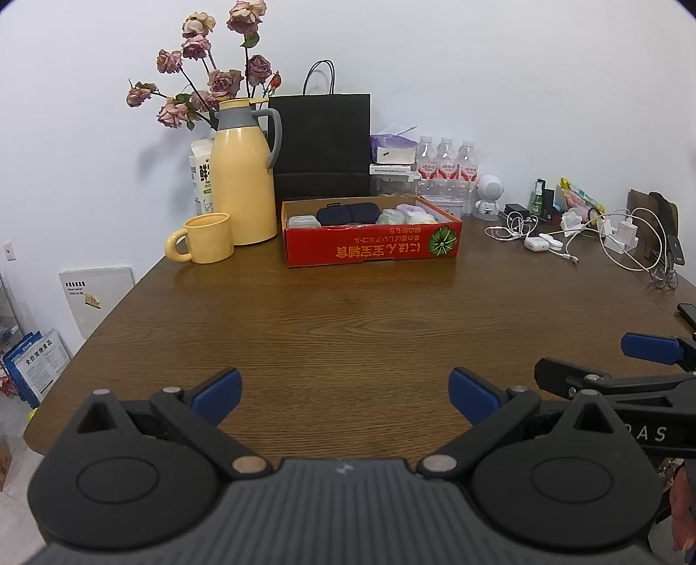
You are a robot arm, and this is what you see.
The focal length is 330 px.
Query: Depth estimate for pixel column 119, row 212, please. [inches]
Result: about 34.1 inches
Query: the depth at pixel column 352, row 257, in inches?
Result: about 22.2 inches
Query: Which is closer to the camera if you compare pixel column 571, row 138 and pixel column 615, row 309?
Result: pixel column 615, row 309
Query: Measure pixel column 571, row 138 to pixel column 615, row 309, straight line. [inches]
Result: about 28.0 inches
